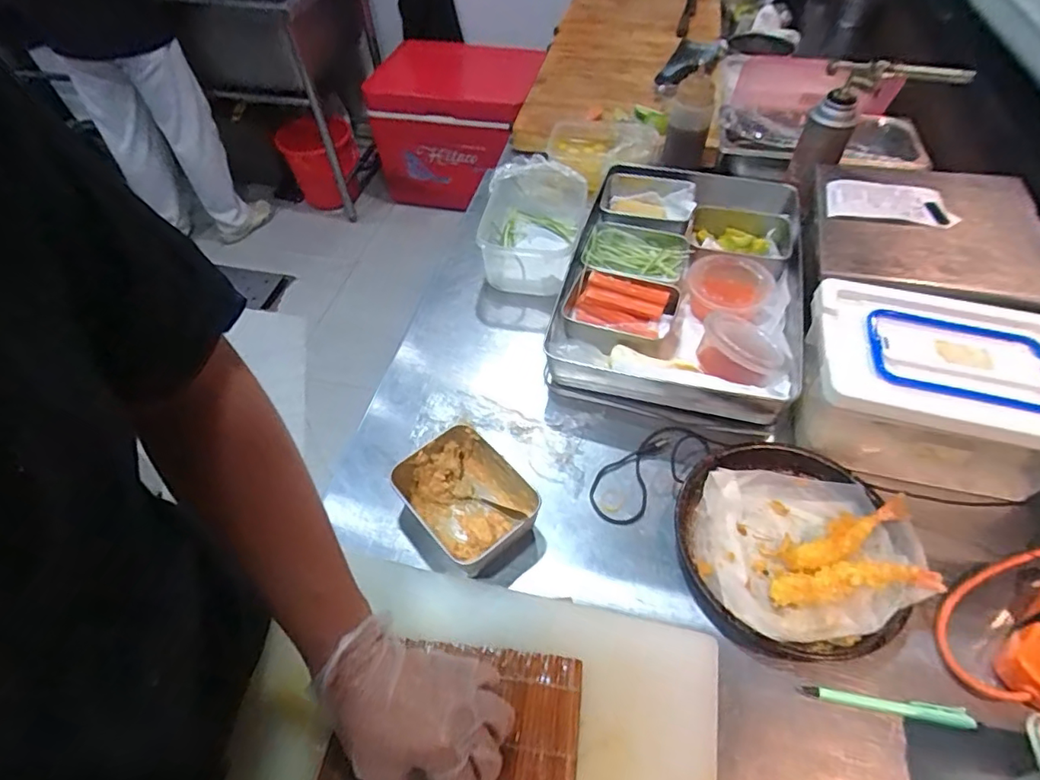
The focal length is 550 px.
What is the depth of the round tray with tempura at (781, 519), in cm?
52.4
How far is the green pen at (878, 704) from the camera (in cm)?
45.9
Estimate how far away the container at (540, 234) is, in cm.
82.1
